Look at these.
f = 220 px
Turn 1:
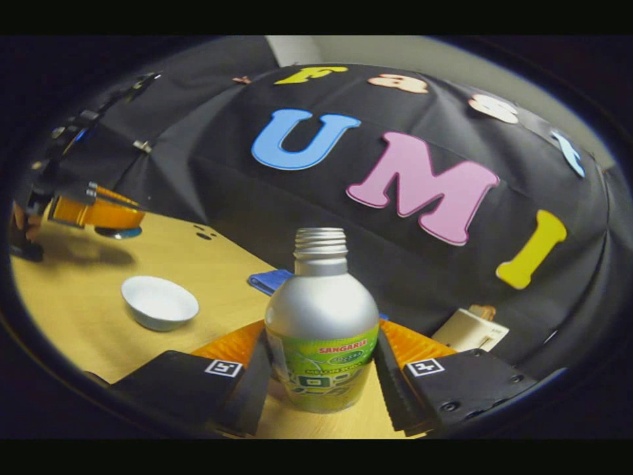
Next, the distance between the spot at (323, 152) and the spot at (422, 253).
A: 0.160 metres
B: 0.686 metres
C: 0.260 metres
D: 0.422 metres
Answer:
D
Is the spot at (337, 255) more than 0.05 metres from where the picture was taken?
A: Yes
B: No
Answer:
A
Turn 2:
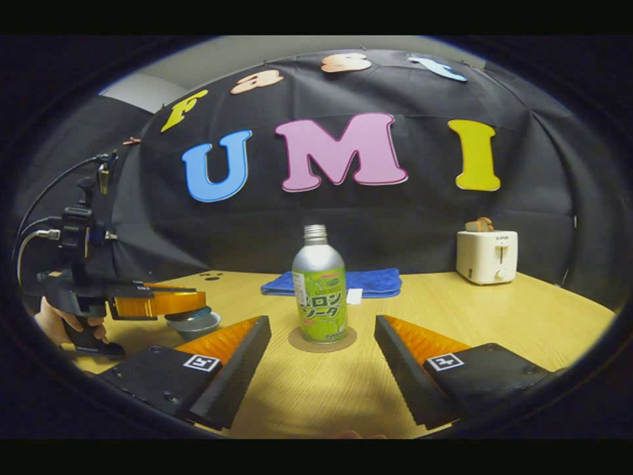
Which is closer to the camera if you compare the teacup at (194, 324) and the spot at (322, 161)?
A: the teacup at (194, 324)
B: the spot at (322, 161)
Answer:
A
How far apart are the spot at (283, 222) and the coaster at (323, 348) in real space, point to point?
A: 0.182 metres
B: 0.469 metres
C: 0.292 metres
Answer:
B
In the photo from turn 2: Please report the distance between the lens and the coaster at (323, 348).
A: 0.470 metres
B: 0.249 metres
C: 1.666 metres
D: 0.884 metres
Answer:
B
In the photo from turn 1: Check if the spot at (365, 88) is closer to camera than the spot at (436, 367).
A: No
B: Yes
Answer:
A
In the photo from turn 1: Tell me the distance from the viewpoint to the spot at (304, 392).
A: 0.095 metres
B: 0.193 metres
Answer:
A
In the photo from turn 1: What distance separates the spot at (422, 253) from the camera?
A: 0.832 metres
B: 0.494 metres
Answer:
B
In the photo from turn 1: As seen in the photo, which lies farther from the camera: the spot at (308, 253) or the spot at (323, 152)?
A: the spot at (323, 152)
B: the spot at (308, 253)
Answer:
A
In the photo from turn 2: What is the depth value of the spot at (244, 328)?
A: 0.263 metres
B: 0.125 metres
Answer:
B
